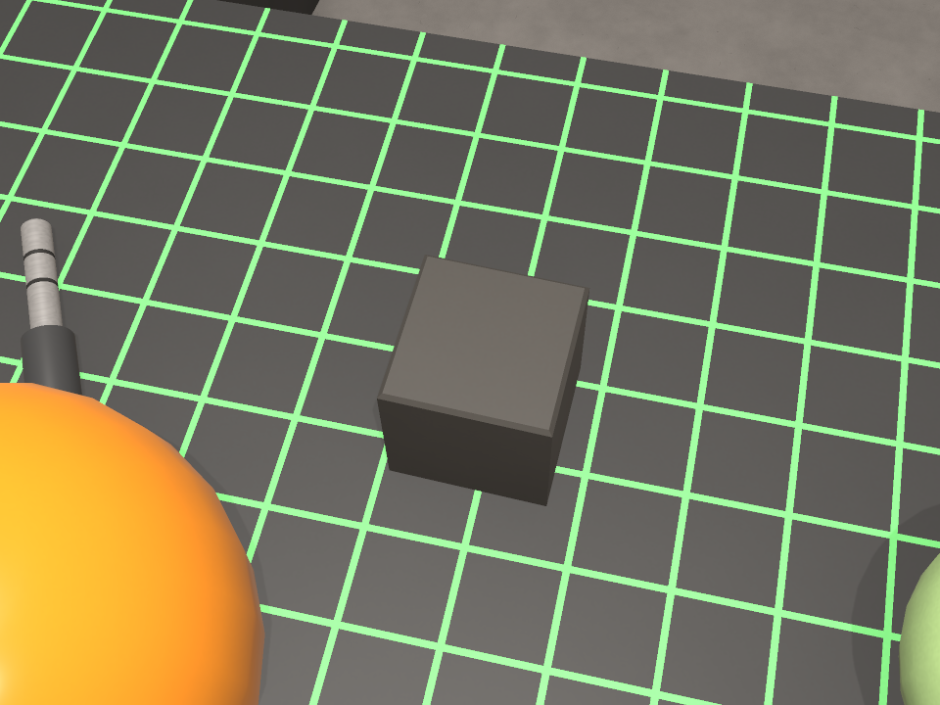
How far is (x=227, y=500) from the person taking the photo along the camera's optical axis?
0.811 ft

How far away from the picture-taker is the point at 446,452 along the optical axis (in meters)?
0.235

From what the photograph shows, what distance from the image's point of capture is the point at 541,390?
0.222 metres

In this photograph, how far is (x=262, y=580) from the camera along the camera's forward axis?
239 millimetres

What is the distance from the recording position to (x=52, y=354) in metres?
0.252

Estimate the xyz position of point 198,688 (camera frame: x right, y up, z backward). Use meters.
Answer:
(-0.037, -0.046, -0.173)

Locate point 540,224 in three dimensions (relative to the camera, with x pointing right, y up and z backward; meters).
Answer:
(0.015, 0.028, -0.279)

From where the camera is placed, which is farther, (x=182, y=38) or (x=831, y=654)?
(x=182, y=38)

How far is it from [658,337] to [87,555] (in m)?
0.136

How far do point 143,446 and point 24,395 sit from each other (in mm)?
19

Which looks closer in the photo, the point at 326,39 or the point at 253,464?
the point at 253,464

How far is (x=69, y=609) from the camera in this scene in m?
0.162

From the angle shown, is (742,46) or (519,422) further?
(742,46)

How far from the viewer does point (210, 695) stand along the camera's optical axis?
0.575 feet

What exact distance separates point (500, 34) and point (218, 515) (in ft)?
4.250

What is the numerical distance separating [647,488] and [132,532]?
0.360 ft

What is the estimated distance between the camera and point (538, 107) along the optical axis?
11.65 inches
